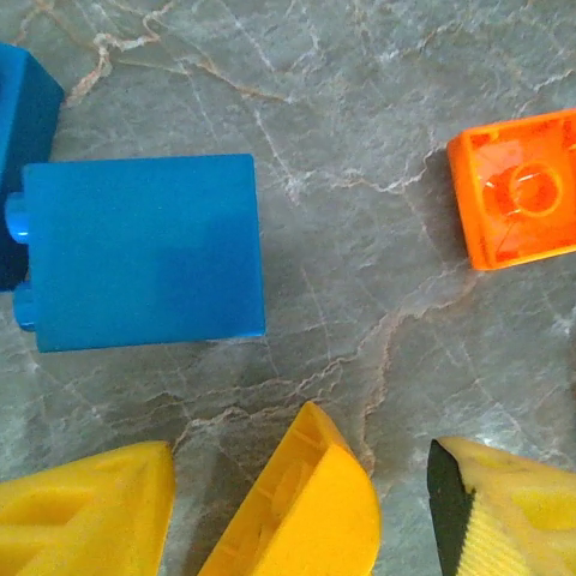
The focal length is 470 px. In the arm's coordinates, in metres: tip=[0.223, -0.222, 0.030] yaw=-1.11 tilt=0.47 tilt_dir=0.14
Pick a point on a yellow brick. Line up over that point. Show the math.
Yellow brick: pixel (298, 516)
Going straight down, the gripper lands at: (297, 463)
Offset right in the picture ≈ -0.003 m
Offset up in the picture ≈ -0.005 m
Picture right, in the arm's axes = (cos(yaw), sin(yaw)) = (cos(-1.11), sin(-1.11)) = (0.445, -0.896)
Picture up, in the arm's axes = (-sin(yaw), cos(yaw)) = (0.896, 0.445)
Move = offset right · picture right + offset up · picture up = -0.003 · (0.445, -0.896) + (-0.005) · (0.896, 0.445) = (-0.006, 0.000) m
New position = tip + move = (0.223, -0.222) + (-0.006, 0.000) = (0.217, -0.222) m
Distance to move = √((-0.006)² + 0.000²) = 0.006 m
Lined up already (within 0.02 m)? 0.006 < 0.02, so yes
